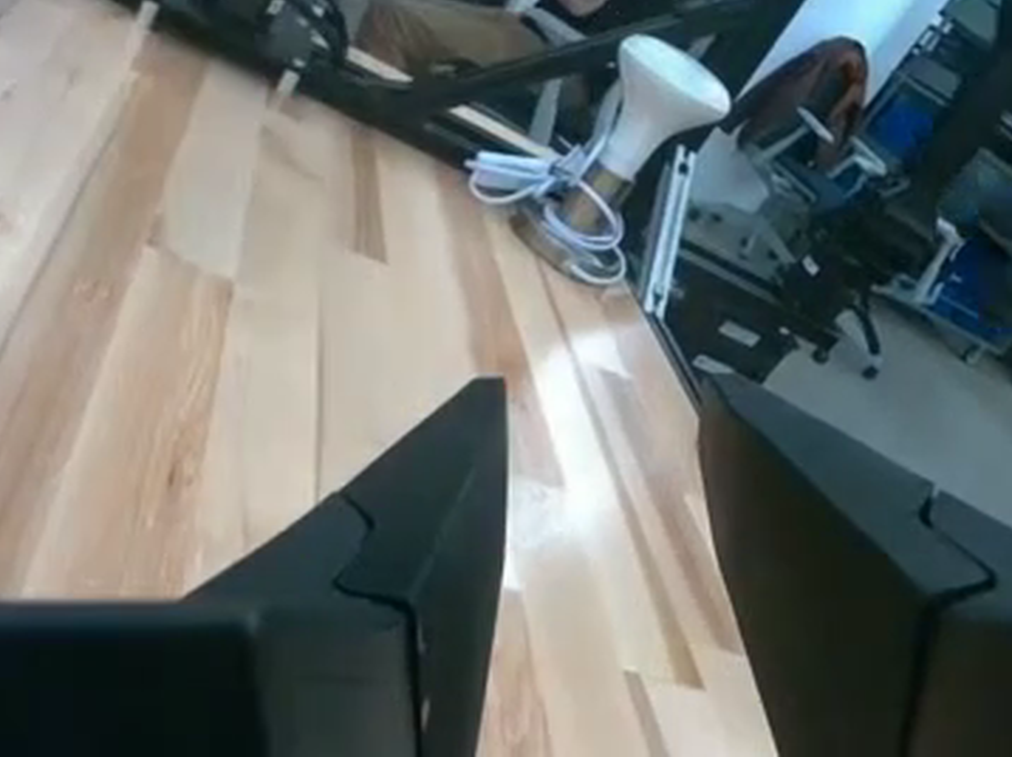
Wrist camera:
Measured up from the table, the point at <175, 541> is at 0.0 cm.
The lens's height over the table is 23.7 cm.
